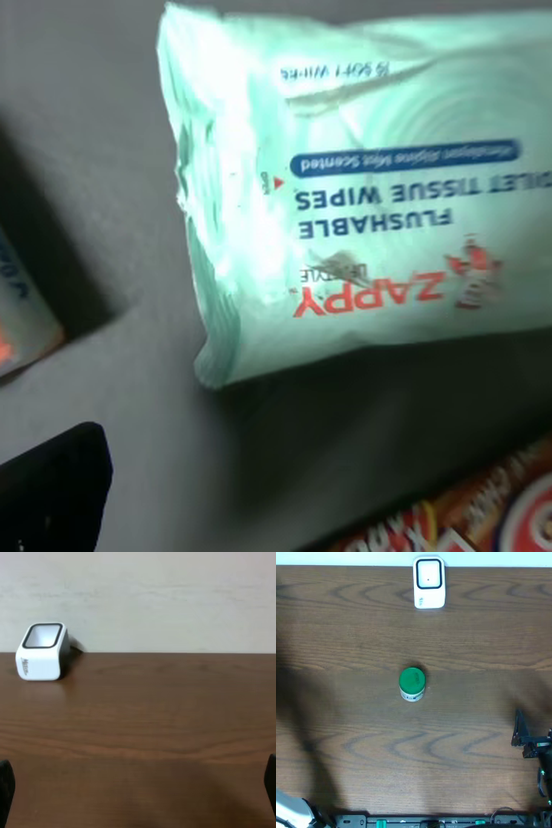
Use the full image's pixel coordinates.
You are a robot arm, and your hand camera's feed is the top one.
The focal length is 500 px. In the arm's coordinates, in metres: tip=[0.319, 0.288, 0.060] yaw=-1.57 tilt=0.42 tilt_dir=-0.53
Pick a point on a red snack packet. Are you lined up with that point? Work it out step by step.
Red snack packet: pixel (540, 499)
Going straight down, the gripper lands at: (309, 395)
Offset right in the image ≈ 0.059 m
Offset up in the image ≈ -0.027 m
Image right, in the arm's axes = (cos(yaw), sin(yaw)) = (cos(-1.57), sin(-1.57)) = (0.001, -1.000)
Image up, in the arm's axes = (-sin(yaw), cos(yaw)) = (1.000, 0.001)
Move = offset right · image right + offset up · image up = 0.059 · (0.001, -1.000) + (-0.027) · (1.000, 0.001) = (-0.027, -0.059) m
New position = tip + move = (0.319, 0.288) + (-0.027, -0.059) = (0.292, 0.229) m
Distance to move = √((-0.027)² + (-0.059)²) = 0.065 m
Lined up (within 0.02 m)? 0.065 ≥ 0.02, so no
